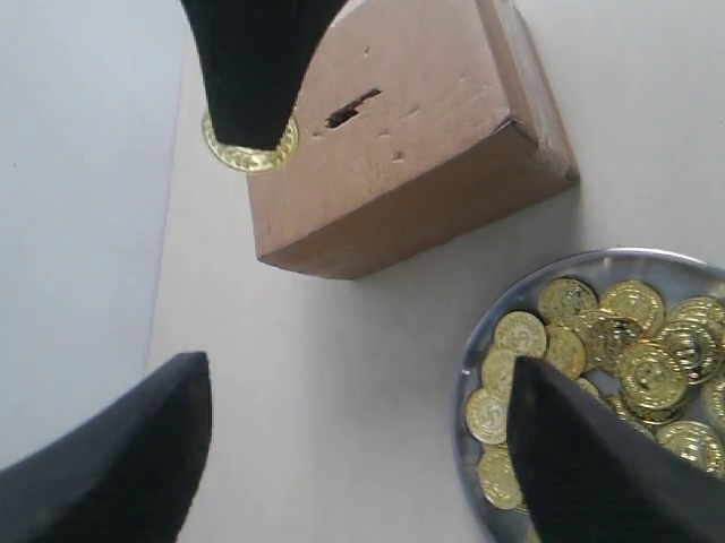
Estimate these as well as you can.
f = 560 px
Would a 60 millimeters slot accommodate the gold coin at (519, 333) widthwise? Yes or no?
yes
Distance of the gold coin at (519, 333) relative to the plate at (677, 276)? No need to be exact. Reply in plain English.
I'd say 93 millimeters.
